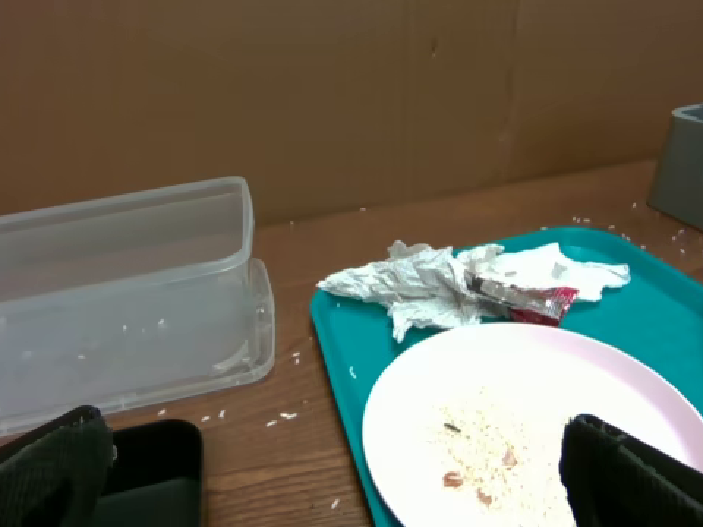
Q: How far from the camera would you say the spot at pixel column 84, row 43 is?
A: Relative to the camera, the spot at pixel column 84, row 43 sits at a depth of 19 inches.
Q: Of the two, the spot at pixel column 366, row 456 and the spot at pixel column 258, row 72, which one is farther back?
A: In this photo, of the spot at pixel column 366, row 456 and the spot at pixel column 258, row 72, the more distant one is the spot at pixel column 258, row 72.
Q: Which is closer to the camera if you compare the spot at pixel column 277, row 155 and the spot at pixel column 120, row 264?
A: Out of the spot at pixel column 277, row 155 and the spot at pixel column 120, row 264, closest to the camera is the spot at pixel column 120, row 264.
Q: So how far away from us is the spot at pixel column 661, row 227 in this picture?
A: The depth at the spot at pixel column 661, row 227 is 20 inches.
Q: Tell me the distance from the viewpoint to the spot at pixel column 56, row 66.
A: In this image, the depth of the spot at pixel column 56, row 66 is roughly 19 inches.
